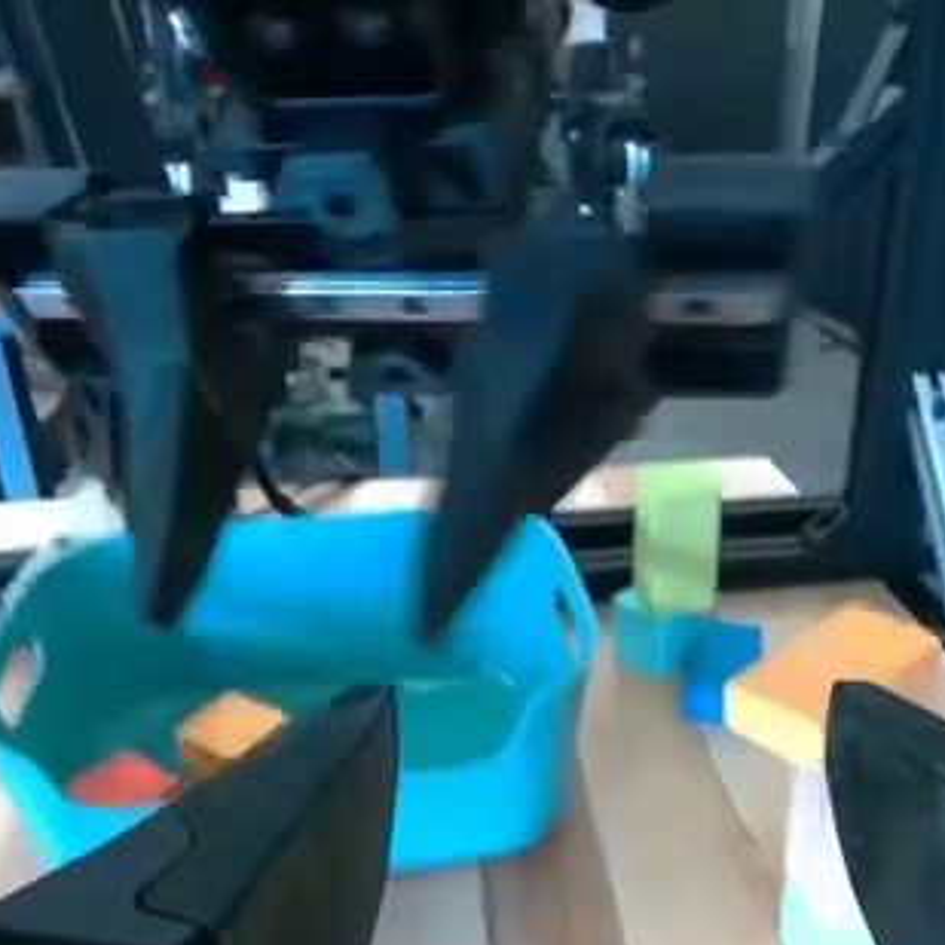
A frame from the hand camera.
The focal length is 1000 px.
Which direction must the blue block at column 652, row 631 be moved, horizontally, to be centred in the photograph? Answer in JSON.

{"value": "left"}

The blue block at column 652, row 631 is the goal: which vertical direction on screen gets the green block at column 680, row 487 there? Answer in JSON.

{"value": "down"}

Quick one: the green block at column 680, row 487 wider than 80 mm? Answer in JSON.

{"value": false}

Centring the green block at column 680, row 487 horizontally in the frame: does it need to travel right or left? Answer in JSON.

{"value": "left"}

